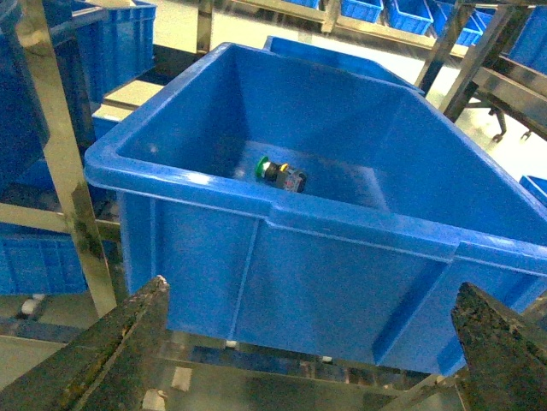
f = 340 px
**What is the distance between the camera and the green-capped button seen at (279, 174)? A rough figure will do. Answer in a sentence.**
It's roughly 53 centimetres from the lens.

**how far behind the point at (338, 235), depth-wise, is the point at (447, 286)? A rough figure will do. Answer in a sentence.**
Depth difference is 4 centimetres.

**Can you tell how far the point at (407, 101) is from the camera? A rough figure will do. Tell me briefly.**
61 centimetres.

**Next: the point at (273, 219) or the point at (150, 65), which is closer to the camera? Answer in a sentence.**
The closer one is the point at (273, 219).

**Estimate the distance between the camera and the point at (451, 257). A rough figure will do. Answer in a sentence.**
The camera is 22 centimetres from the point at (451, 257).

